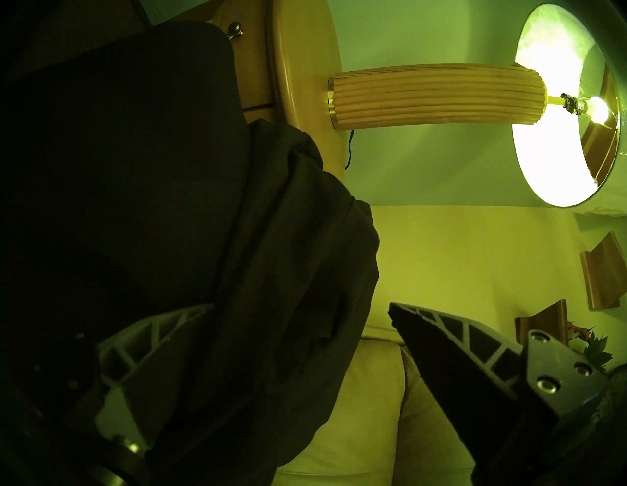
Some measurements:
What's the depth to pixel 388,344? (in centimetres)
51.9 cm
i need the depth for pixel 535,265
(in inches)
38.3 in
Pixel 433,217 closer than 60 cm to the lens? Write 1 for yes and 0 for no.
0
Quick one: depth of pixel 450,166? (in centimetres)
100.9 cm
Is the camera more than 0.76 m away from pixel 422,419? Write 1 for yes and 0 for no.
0
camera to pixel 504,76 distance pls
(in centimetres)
34.4 cm
